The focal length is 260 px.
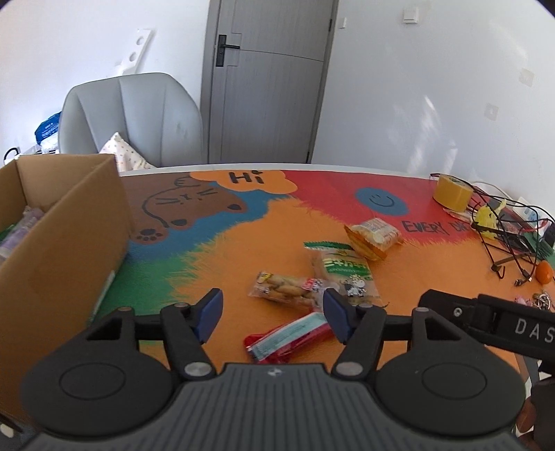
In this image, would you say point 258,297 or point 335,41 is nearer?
point 258,297

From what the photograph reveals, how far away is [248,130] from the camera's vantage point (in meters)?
1.736

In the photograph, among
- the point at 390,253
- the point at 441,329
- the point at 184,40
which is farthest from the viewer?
the point at 184,40

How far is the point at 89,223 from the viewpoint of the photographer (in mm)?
143

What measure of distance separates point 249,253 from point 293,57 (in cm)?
173.3

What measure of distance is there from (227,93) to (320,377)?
1.791 metres

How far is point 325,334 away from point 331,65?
1.844m

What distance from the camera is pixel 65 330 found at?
112 mm

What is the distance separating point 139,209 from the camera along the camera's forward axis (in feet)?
0.955

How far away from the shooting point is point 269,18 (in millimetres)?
1263

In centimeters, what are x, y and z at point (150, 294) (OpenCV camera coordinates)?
(-10.3, 5.2, 19.3)

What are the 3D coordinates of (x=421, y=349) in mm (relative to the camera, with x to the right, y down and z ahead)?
(44, 35, 62)

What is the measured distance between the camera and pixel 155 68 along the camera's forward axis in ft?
4.231

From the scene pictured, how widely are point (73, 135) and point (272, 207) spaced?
0.601 m

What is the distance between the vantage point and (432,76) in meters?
0.748

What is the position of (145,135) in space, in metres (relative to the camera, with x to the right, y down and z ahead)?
(-0.405, -0.305, 0.706)

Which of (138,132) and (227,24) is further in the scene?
(227,24)

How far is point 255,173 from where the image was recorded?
1.338 feet

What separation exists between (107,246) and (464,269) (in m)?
0.391

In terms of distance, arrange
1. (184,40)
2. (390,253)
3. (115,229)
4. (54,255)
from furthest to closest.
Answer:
(184,40), (390,253), (115,229), (54,255)

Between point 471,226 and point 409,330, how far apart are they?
397mm

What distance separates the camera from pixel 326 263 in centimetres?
21.6

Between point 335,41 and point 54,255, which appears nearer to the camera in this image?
point 54,255
